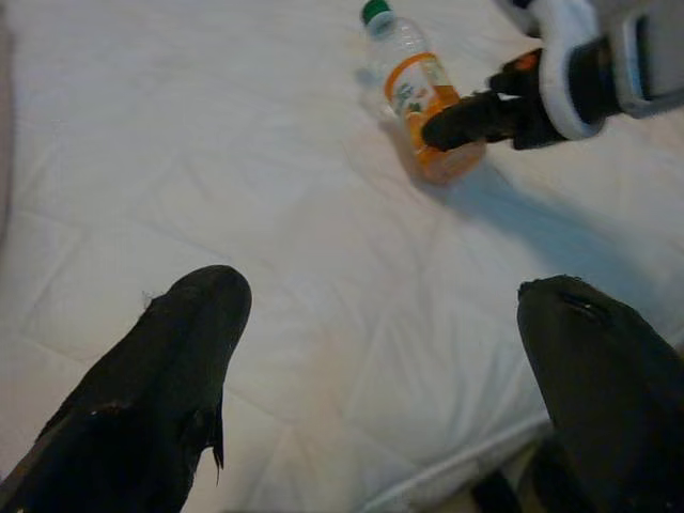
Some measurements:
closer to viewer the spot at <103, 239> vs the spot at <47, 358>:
the spot at <47, 358>
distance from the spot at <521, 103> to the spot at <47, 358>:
34 cm
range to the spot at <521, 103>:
27 cm
